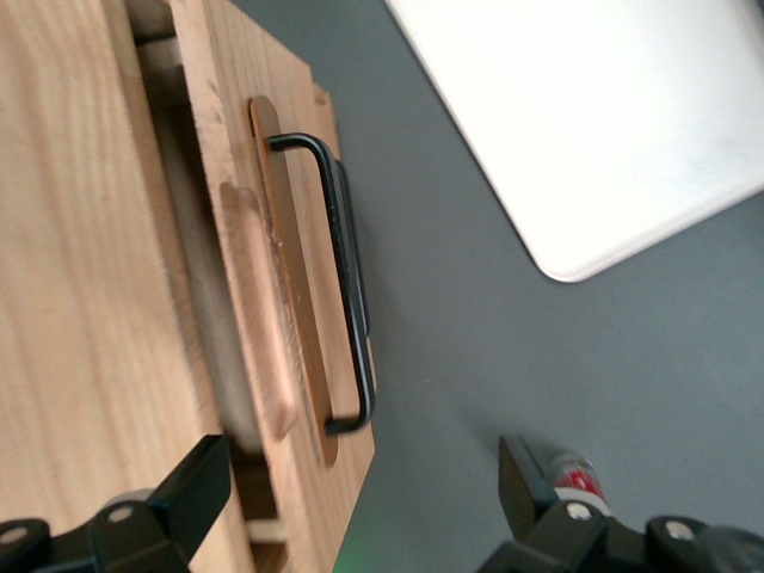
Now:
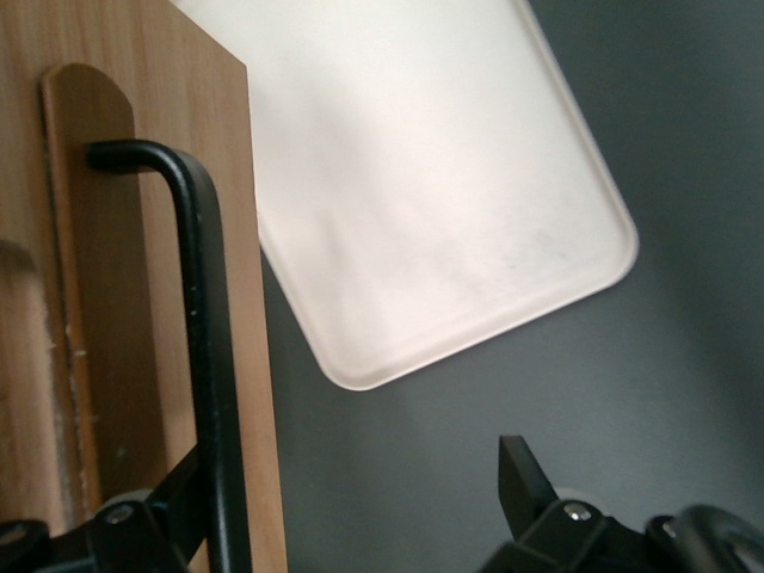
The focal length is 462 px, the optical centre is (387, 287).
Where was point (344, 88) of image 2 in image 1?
[552, 32]
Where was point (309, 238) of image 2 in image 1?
[524, 161]
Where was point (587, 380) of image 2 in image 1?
[760, 253]
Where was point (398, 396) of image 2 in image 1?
[601, 283]
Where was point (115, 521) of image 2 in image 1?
on the gripper
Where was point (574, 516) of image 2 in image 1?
on the gripper
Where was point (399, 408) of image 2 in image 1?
[602, 292]
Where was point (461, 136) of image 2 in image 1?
[655, 64]
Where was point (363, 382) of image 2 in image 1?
[572, 274]
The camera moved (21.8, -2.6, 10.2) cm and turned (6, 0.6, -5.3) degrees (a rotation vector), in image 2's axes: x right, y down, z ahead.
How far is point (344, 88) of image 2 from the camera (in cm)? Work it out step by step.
Match in image 1: (552, 32)
Lens distortion: small
Corrected for the turn = (552, 32) rotated by (-6, -0.6, 5.3) degrees = (558, 108)
Parallax in x = 558 - 344 = 214 px
Pixels from centre = 558 - 387 = 171 px
Depth = (focal length * move right - pixels from centre * move ahead) / parallax = (462 * 21.8 - 171 * 10.2) / 214 = (10071.6 - 1744.2) / 214 = 8327.4 / 214 = 38.9 cm
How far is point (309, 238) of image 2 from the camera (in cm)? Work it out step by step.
Match in image 1: (524, 161)
Lens distortion: small
Corrected for the turn = (524, 161) rotated by (-6, -0.6, 5.3) degrees = (524, 224)
Parallax in x = 524 - 309 = 215 px
Pixels from centre = 524 - 387 = 137 px
Depth = (focal length * move right - pixels from centre * move ahead) / parallax = (462 * 21.8 - 137 * 10.2) / 215 = (10071.6 - 1397.4) / 215 = 8674.2 / 215 = 40.3 cm
